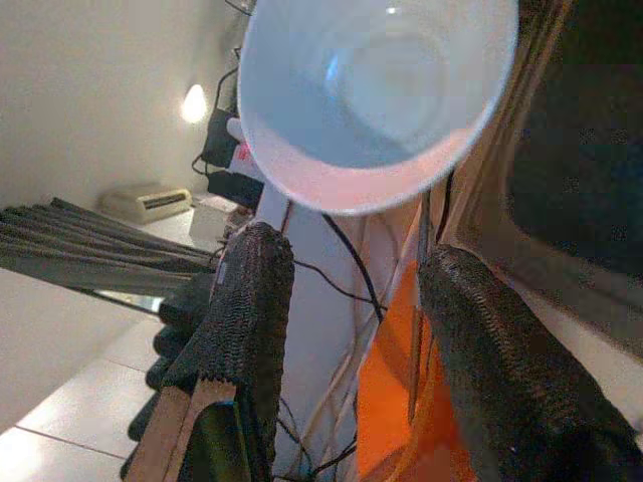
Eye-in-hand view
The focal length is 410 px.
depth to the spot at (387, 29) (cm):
22.7
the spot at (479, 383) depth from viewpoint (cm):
6.9
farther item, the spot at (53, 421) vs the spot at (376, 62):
spot at (53, 421)
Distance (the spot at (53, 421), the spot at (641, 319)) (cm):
98.1
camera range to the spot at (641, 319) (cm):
19.6
